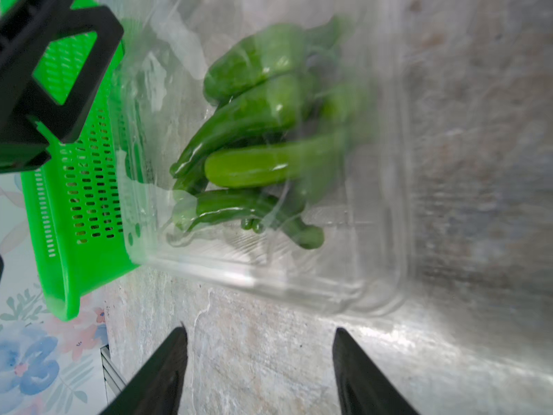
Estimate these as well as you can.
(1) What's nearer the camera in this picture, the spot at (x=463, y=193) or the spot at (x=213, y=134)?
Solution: the spot at (x=463, y=193)
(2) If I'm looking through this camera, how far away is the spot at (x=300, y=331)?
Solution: 6.4 in
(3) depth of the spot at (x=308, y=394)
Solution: 6.5 in
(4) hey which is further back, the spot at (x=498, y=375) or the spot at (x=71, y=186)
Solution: the spot at (x=71, y=186)
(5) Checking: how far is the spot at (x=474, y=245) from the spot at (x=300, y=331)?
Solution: 4.4 in
